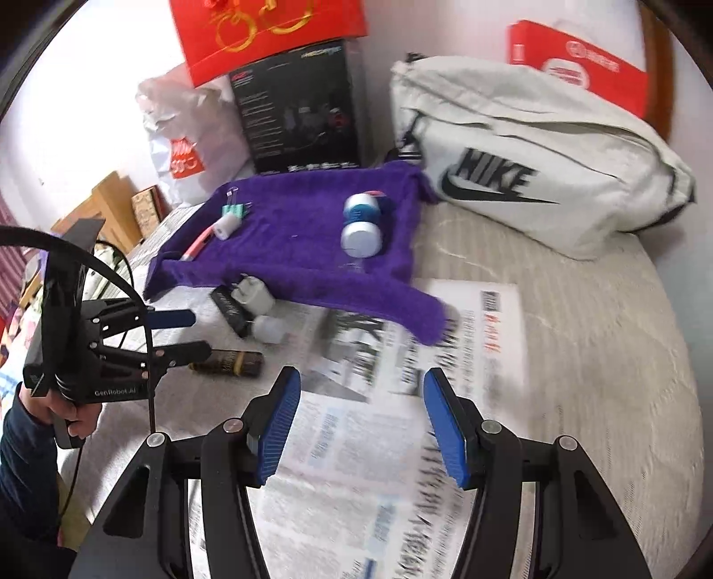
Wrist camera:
Q1. What's the z-distance of point [271, 130] from the camera, in meters?
A1. 0.384

Q2. distance from camera to point [529, 328], in meters?
A2. 0.204

Q3. depth from camera for point [310, 367]
(Unit: meters)
A3. 0.213

Q4. I'd like the distance from the camera to point [448, 125]. (Unit: meters)
A4. 0.256

Q5. Which object has the greater depth, point [522, 342] or point [403, 199]?
A5. point [403, 199]

Q6. What distance is point [283, 239] from the camera at, in meters?
A6. 0.321

